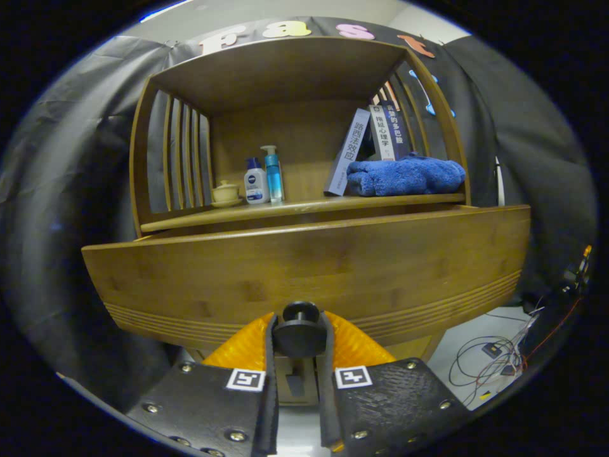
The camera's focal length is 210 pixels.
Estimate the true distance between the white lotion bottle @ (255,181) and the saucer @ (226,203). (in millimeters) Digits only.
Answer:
100
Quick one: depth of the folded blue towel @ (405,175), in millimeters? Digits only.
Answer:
247
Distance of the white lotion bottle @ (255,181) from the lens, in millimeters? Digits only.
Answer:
505
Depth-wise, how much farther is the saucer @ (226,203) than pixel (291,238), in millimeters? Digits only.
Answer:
355
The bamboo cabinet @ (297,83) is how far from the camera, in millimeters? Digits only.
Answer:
423
